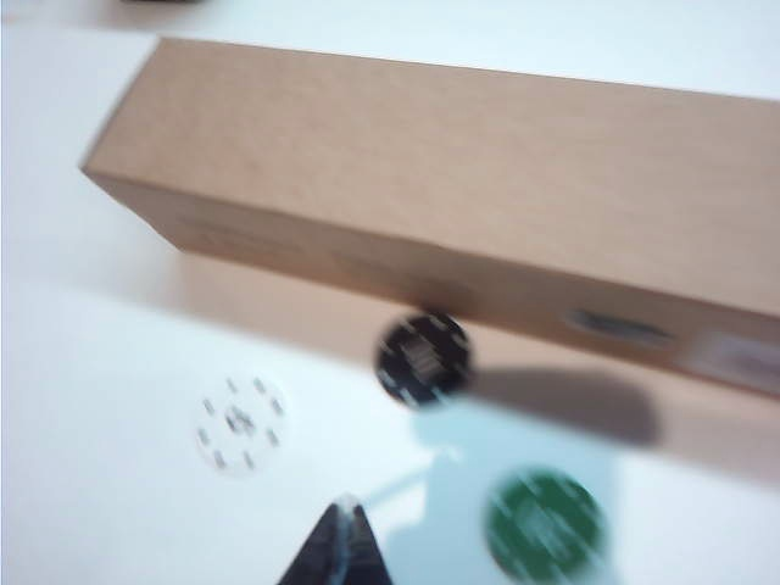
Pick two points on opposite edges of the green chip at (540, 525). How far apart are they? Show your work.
Actual size: about 3.8 cm
Edges: (485, 525), (602, 525)
Size in the image = 602 - 485 = 117 px
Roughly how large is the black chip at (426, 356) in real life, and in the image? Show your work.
Actual size: about 3.7 cm
Edges: (390, 394), (458, 325)
Size in the image = sqrt((458 - 390)^2 + (394 - 325)^2) = 97 px
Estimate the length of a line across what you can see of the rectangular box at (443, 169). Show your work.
Actual size: about 8.2 cm
Edges: (428, 304), (455, 68)
Size in the image = sqrt((455 - 428)^2 + (304 - 68)^2) = 238 px
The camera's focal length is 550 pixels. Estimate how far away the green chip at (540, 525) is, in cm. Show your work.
Distance from the camera = focal length * actual size / size in the image = 550 * 3.8 / 117 = 17.9 cm
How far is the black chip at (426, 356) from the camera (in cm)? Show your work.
Distance from the camera = focal length * actual size / size in the image = 550 * 3.7 / 97 = 21.0 cm
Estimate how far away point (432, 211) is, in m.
0.159
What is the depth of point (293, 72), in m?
0.187
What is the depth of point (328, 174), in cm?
17.1
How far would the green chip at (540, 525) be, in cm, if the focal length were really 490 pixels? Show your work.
Distance from the camera = focal length * actual size / size in the image = 490 * 3.8 / 117 = 15.9 cm
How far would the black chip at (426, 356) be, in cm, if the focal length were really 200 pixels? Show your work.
Distance from the camera = focal length * actual size / size in the image = 200 * 3.7 / 97 = 7.6 cm
